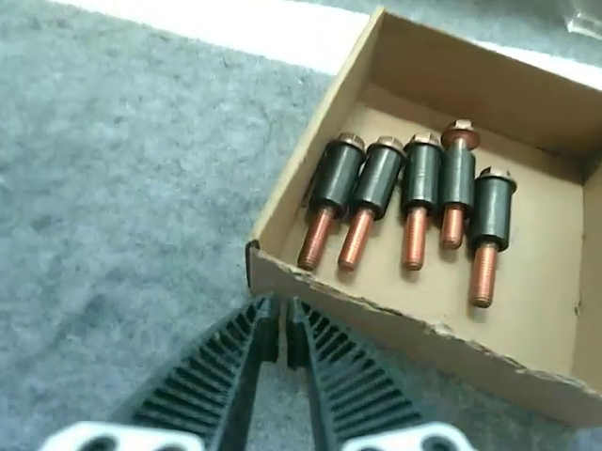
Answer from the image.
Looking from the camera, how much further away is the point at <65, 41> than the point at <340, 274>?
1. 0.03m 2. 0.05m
2. 0.05m
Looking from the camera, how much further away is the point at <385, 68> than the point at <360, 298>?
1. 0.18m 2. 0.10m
2. 0.10m
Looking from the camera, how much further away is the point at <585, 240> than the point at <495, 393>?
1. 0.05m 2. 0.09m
1. 0.05m
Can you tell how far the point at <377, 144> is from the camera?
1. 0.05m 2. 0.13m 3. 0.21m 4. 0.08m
3. 0.21m
